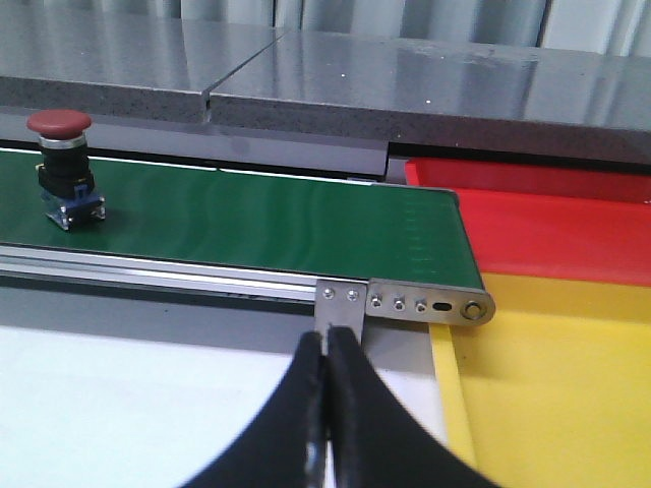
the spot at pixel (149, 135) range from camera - 64 cm.
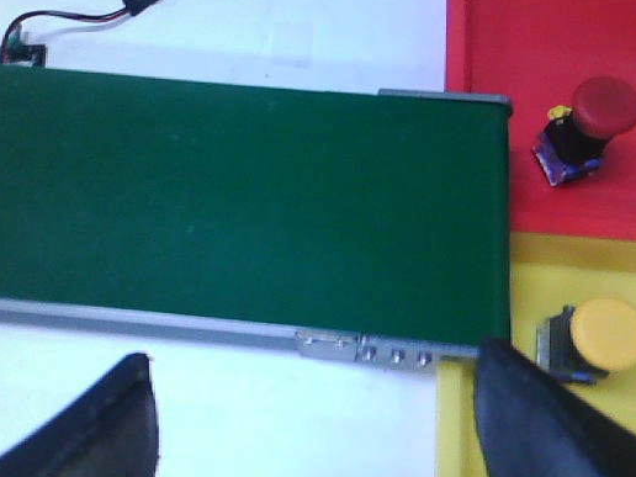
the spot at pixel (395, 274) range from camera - 33 cm.
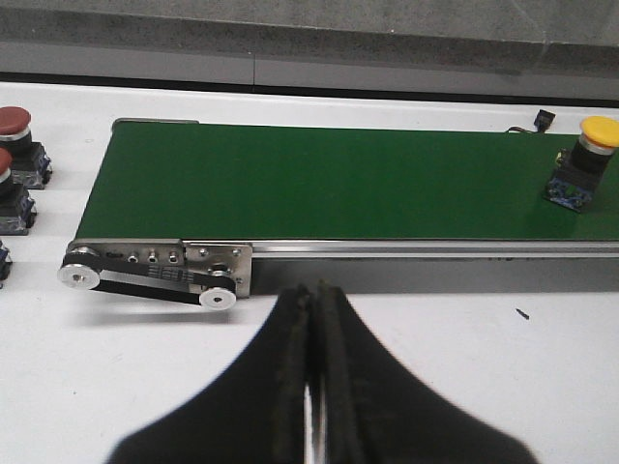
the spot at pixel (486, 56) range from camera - 62 cm.
